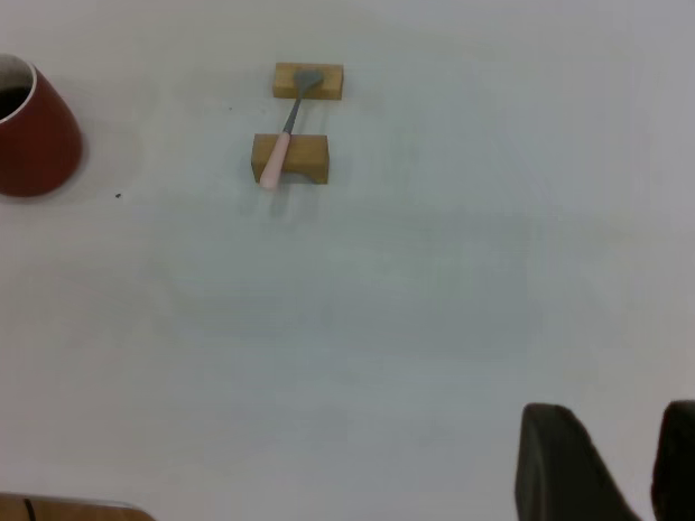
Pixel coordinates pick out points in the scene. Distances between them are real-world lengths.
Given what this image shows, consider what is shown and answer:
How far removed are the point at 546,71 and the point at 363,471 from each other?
1.320 ft

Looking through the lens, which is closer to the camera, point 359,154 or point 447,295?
point 447,295

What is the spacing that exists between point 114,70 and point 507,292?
40.9 cm

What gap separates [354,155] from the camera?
591mm

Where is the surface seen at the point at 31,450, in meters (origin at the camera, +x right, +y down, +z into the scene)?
(-0.216, 0.131, 0.468)

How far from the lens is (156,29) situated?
66.2cm

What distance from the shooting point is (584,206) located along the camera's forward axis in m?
0.566

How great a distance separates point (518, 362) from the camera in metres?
0.500

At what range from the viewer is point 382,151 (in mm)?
593

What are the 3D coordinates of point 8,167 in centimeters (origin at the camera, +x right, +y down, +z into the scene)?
(-26.3, -7.2, 53.1)

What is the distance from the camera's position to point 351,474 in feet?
1.514

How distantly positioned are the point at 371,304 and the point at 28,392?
0.255m

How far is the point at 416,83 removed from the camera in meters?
0.631

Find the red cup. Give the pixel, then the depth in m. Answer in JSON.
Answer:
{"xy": [28, 137], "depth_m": 0.522}

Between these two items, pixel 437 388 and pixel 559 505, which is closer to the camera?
pixel 559 505

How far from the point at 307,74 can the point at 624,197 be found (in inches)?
11.55

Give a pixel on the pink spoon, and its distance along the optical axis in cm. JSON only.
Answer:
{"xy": [278, 158], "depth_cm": 55.5}

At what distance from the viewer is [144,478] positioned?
1.507 feet

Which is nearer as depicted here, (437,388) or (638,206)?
(437,388)
